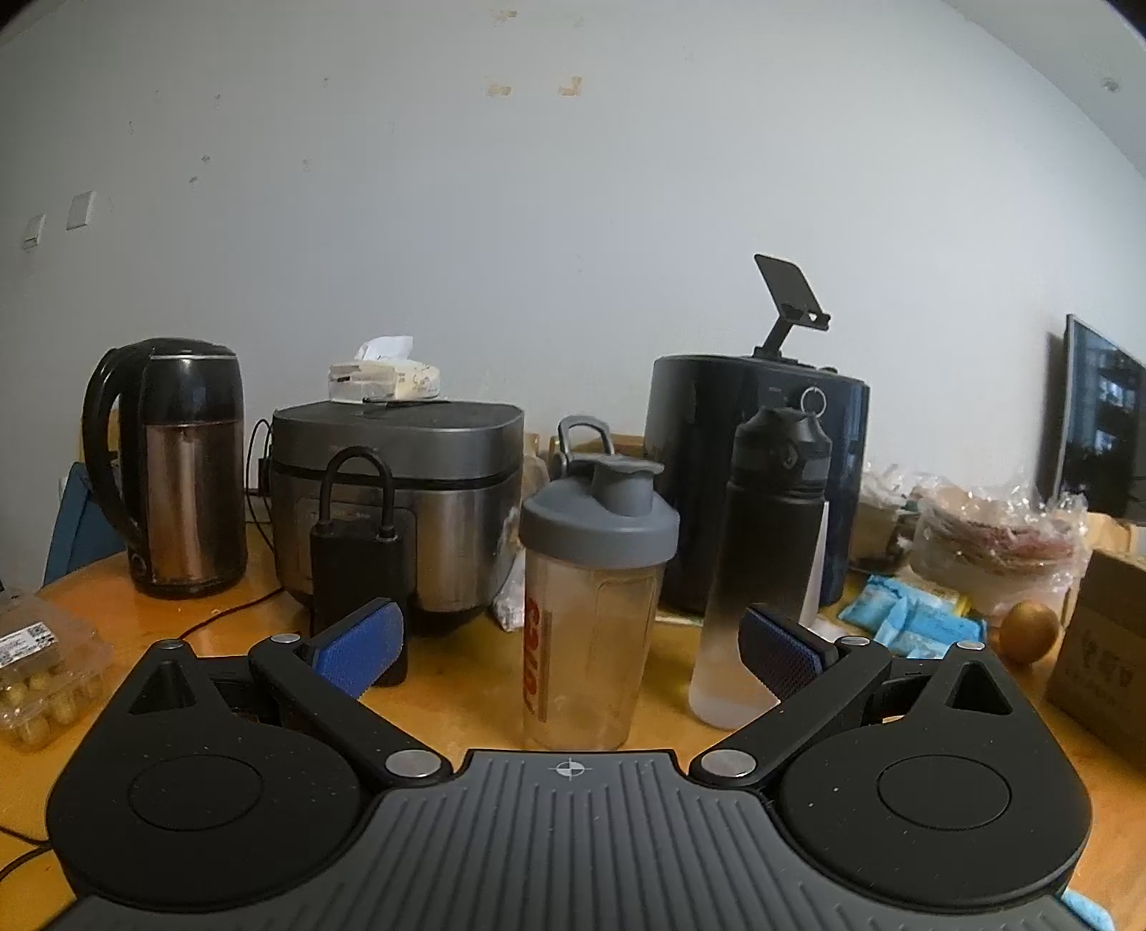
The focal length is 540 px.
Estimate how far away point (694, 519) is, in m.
0.58
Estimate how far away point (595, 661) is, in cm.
30.5
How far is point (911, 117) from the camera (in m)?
0.86
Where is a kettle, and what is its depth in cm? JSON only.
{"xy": [177, 512], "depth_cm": 44.7}
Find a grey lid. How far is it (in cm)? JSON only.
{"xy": [602, 521], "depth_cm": 28.0}
